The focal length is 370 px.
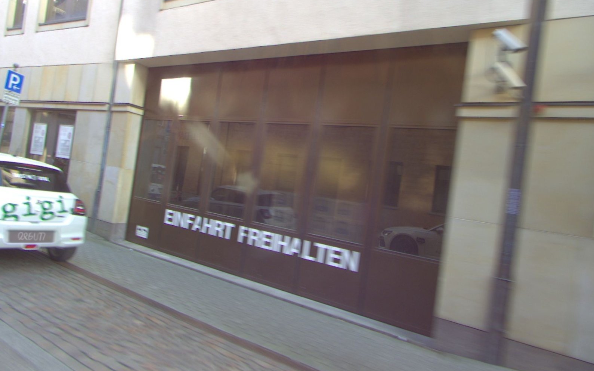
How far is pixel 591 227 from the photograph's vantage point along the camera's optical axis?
13.6ft

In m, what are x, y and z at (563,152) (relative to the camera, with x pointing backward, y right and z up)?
(-4.33, 3.07, 0.36)

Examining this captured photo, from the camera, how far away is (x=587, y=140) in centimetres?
423

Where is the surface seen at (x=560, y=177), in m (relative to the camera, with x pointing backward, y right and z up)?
(-4.31, 3.03, 0.08)

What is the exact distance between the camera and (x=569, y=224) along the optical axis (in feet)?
14.0

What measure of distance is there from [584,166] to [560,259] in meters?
1.05

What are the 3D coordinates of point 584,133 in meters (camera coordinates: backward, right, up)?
(-4.26, 3.25, 0.56)

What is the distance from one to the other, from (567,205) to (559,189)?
0.19m

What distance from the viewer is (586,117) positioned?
4211 millimetres

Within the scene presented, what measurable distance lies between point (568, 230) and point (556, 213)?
0.21 metres

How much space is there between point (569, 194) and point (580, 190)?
113mm

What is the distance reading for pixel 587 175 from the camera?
13.8ft

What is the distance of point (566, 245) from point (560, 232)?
147mm

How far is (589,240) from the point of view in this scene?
4.14 metres

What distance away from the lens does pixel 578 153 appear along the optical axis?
4270mm

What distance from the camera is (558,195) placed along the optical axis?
4.30 metres

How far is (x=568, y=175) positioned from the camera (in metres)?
4.29

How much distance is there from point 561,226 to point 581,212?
0.80ft
